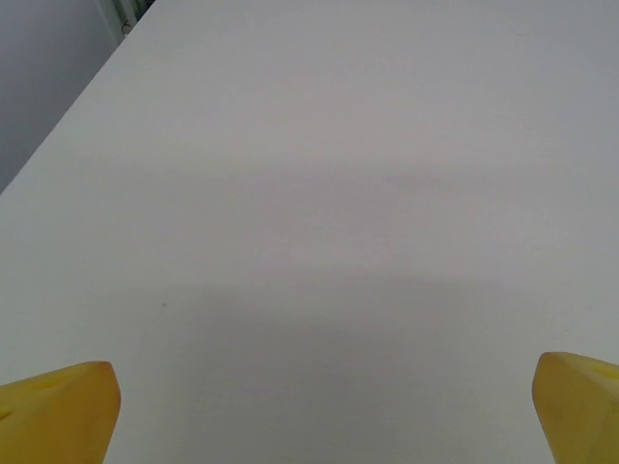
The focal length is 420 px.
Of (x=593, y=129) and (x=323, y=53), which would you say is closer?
(x=593, y=129)

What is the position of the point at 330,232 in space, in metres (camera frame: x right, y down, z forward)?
(0.011, 0.000, 0.227)

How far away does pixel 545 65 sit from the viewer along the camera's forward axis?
1.029ft

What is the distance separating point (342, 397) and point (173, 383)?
73mm

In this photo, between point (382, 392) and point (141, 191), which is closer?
point (382, 392)

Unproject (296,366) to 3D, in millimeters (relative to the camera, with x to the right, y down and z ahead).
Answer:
(-6, 59, 183)

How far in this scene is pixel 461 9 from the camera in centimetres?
37.5

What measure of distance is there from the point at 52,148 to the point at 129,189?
7.6 centimetres

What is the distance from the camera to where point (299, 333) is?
19.3 cm

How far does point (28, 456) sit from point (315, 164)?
0.213 m

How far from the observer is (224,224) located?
0.234m

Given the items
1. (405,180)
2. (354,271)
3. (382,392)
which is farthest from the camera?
(405,180)

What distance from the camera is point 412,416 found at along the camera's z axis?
0.554 feet

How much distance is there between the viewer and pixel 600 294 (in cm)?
19.7

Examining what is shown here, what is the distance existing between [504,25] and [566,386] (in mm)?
362

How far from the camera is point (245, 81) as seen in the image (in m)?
0.320

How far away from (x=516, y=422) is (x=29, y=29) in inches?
17.68

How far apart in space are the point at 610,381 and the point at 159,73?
1.143 feet

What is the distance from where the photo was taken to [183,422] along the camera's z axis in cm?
17.1

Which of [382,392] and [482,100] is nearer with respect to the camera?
[382,392]

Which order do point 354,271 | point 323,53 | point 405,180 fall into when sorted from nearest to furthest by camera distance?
point 354,271, point 405,180, point 323,53

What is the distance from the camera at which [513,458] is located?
0.158m

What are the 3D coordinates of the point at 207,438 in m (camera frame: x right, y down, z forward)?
(-0.041, 0.083, 0.167)
